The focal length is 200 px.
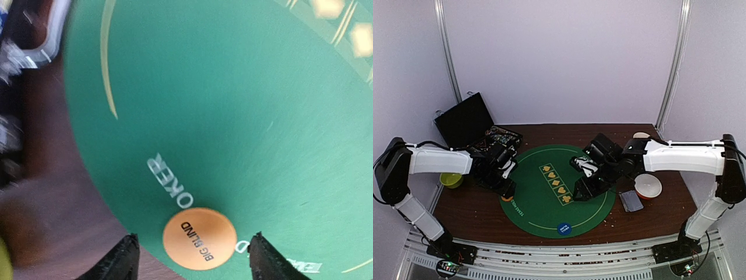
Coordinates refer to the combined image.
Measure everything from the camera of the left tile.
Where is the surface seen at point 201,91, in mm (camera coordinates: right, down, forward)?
(6, -32, 116)

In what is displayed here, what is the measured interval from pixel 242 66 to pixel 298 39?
0.05 meters

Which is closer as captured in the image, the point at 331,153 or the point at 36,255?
the point at 331,153

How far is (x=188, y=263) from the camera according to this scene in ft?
0.40

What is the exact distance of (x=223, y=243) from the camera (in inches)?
4.74

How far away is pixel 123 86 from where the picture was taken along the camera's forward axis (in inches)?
4.67

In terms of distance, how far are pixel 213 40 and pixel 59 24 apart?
124mm

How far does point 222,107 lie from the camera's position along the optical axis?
11.6 centimetres

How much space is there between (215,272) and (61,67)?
0.20m

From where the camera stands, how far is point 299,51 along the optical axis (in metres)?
0.11

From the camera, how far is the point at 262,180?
0.12m

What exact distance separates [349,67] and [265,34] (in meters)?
0.07

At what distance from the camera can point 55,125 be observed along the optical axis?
4.88 inches

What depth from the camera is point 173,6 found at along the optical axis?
112 mm

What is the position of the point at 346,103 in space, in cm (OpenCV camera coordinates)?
(11.3, -3.0, 11.0)

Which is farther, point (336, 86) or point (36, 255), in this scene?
point (36, 255)

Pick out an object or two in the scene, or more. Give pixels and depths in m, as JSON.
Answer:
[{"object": "green mat", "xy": [233, 116], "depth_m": 0.116}]
